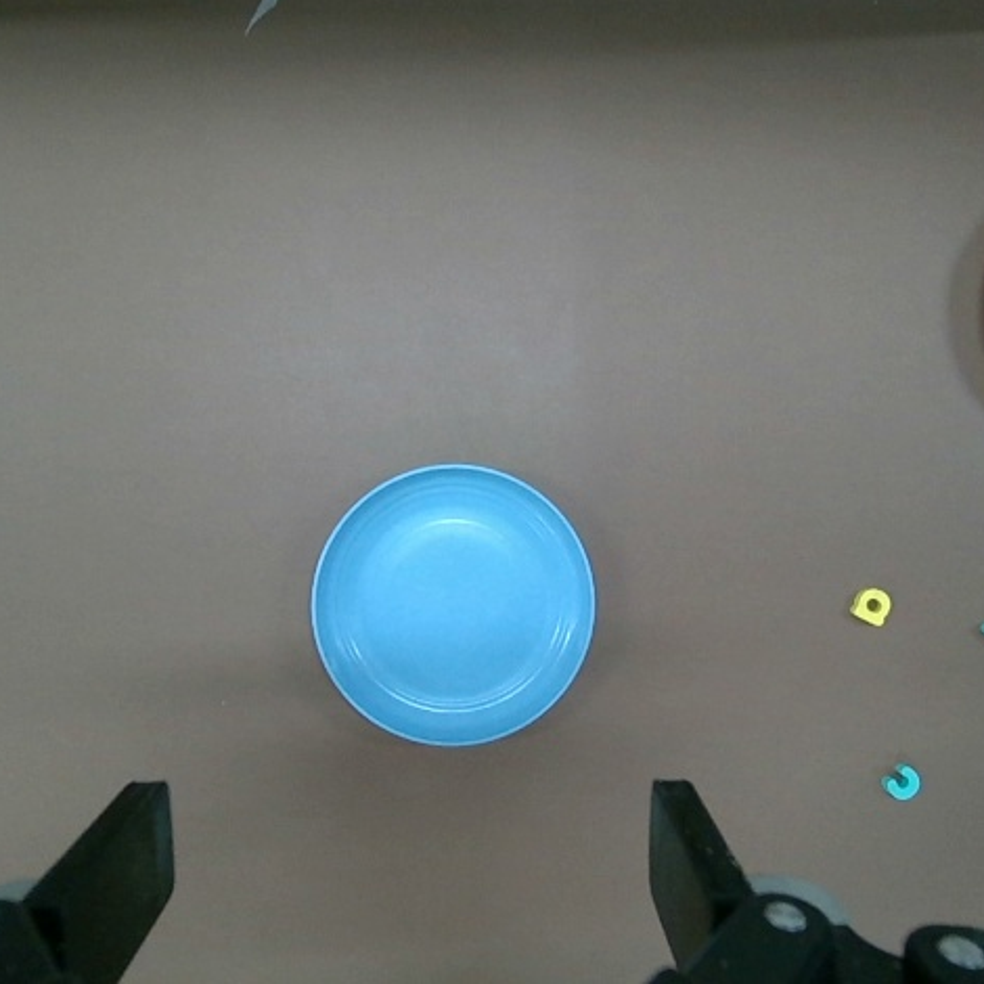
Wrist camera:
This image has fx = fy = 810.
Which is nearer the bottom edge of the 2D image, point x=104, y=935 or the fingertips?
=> point x=104, y=935
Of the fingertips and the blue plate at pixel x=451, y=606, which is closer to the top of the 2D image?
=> the blue plate at pixel x=451, y=606
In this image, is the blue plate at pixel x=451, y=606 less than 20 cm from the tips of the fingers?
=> no
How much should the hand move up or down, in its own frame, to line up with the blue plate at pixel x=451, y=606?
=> down by 5.7 cm
